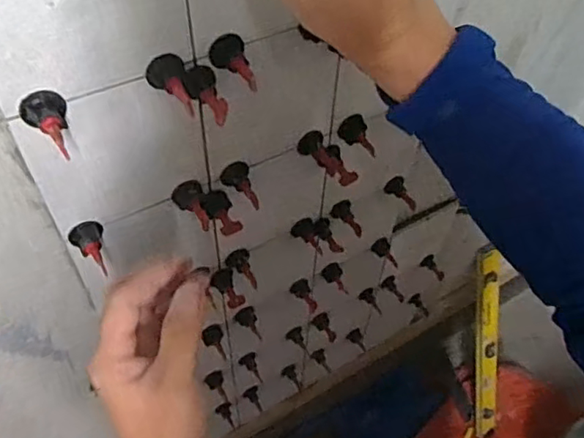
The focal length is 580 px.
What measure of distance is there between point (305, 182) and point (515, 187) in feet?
1.266

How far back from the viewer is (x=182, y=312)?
1.197 ft

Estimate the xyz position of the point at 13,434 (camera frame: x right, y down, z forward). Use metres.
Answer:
(-0.381, 0.296, 0.797)

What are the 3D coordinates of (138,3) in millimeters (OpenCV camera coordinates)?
(-109, -153, 420)

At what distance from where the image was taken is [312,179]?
2.381 feet

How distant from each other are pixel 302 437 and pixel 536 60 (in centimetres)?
109.6

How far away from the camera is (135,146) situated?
51.6 cm

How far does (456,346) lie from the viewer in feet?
5.533

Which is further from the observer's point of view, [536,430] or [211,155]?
[536,430]

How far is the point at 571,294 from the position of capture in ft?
1.181

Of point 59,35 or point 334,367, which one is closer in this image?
point 59,35

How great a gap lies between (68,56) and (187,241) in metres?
0.277

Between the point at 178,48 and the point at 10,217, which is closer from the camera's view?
the point at 178,48

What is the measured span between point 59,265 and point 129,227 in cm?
8.1

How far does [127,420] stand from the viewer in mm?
362

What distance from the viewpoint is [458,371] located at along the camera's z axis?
66.36 inches

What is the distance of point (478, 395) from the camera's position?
5.130 ft

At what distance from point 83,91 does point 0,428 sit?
1.775ft

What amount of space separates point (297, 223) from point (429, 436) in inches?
44.31

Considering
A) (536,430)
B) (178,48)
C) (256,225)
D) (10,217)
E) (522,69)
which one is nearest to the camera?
(178,48)

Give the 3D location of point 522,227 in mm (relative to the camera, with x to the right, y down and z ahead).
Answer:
(150, 5, 368)

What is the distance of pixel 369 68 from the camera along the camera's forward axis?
13.18 inches

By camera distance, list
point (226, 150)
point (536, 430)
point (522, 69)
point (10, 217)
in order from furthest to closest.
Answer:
point (536, 430) > point (522, 69) > point (226, 150) > point (10, 217)
